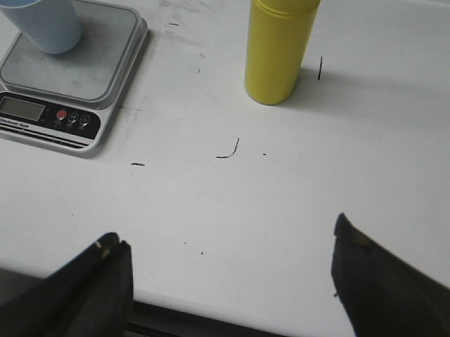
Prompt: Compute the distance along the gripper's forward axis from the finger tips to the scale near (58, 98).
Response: 30.8 cm.

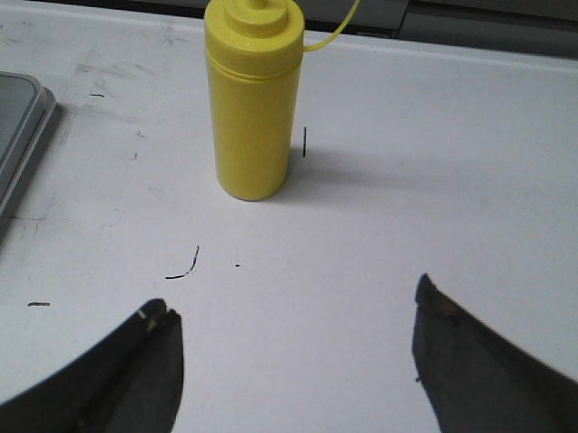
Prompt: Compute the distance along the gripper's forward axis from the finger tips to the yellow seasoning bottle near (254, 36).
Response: 17.5 cm.

